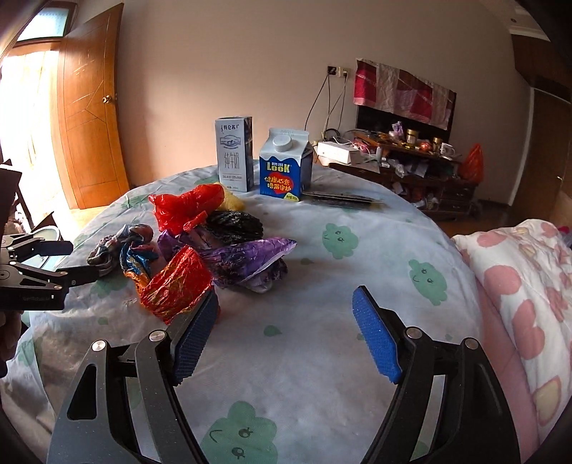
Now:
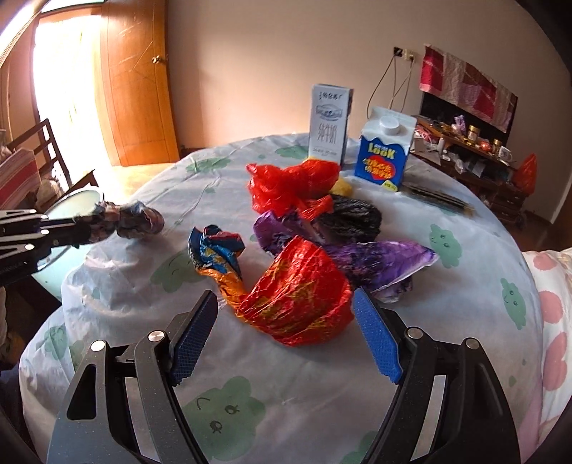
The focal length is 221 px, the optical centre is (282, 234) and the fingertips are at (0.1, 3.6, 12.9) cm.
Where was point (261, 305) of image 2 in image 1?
[151, 294]
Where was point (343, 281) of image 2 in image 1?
[210, 275]
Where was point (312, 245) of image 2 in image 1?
[192, 250]
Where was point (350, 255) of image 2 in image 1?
[220, 255]
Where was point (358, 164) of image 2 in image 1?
[261, 182]
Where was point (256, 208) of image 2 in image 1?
[161, 230]
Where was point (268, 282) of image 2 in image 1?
[159, 278]
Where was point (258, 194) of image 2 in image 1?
[159, 217]
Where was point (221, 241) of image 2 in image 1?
[140, 252]
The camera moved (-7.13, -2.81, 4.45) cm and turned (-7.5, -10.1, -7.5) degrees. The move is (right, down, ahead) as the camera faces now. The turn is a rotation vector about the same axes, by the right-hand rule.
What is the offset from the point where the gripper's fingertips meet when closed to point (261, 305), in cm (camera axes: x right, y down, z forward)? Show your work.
In image 1: (151, 294)
Lens distortion: too large to triangulate
Estimated depth ≈ 13.3 cm
Right of the camera = (x - centre x) · depth / focal length = (261 - 282) · 13.3 / 221 = -1.3 cm
Down from the camera = (y - centre y) · depth / focal length = (305 - 234) · 13.3 / 221 = 4.3 cm
Offset = (right, down, depth) - fingertips = (-1.3, 4.3, 13.3) - (0.1, 3.6, 12.9) = (-1.4, 0.7, 0.4) cm
If I closed now, would that point be between the fingertips? yes
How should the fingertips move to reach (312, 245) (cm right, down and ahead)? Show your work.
In image 1: (192, 250)
Lens distortion: too large to triangulate
Estimated depth ≈ 15.0 cm
Right of the camera = (x - centre x) · depth / focal length = (312 - 282) · 15.0 / 221 = 2.0 cm
Down from the camera = (y - centre y) · depth / focal length = (245 - 234) · 15.0 / 221 = 0.7 cm
Offset = (right, down, depth) - fingertips = (2.0, 0.7, 15.0) - (0.1, 3.6, 12.9) = (1.9, -2.9, 2.1) cm
If I closed now, would that point be between the fingertips? no
